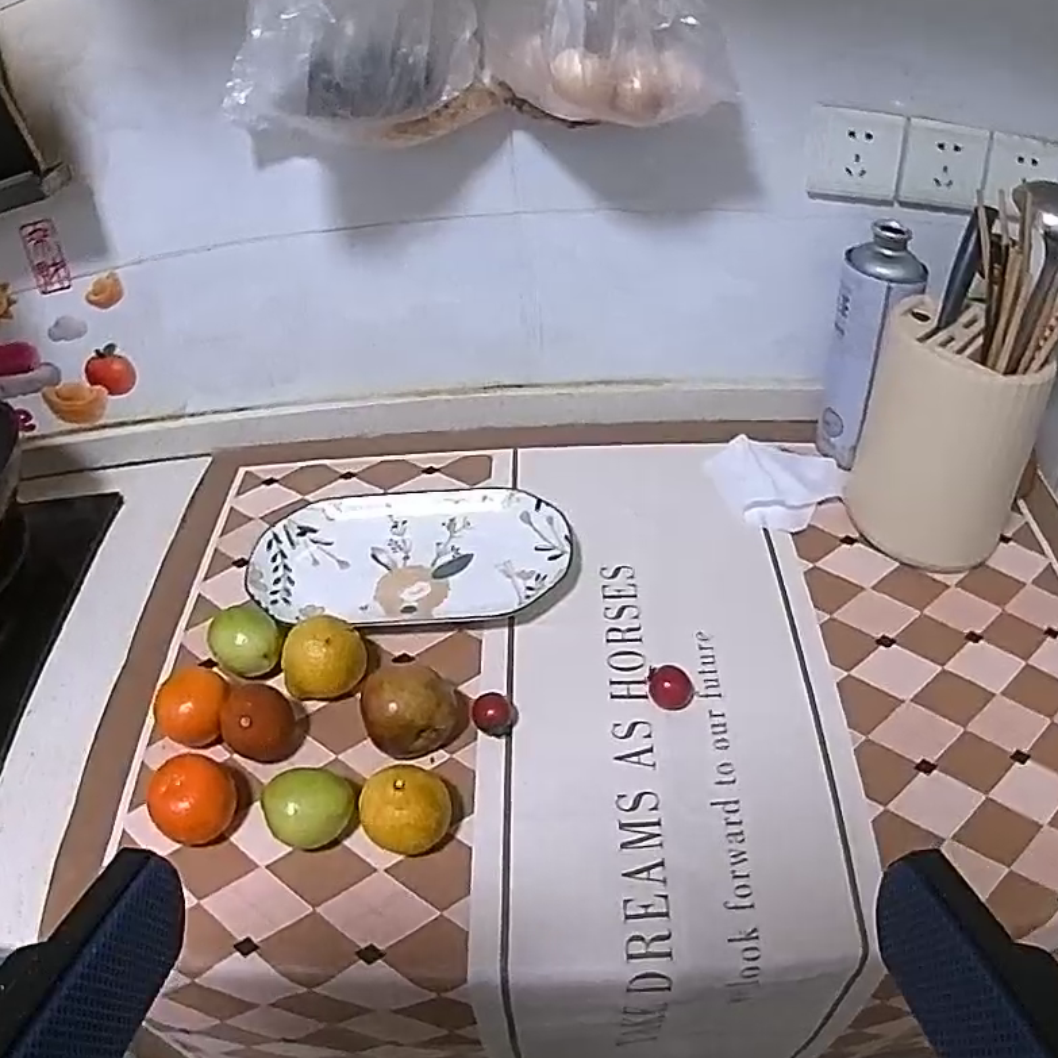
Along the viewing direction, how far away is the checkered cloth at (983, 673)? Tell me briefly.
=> In this image, the depth of the checkered cloth at (983, 673) is roughly 0.606 m.
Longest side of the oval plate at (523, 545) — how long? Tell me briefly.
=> The overall length of the oval plate at (523, 545) works out to 0.285 m.
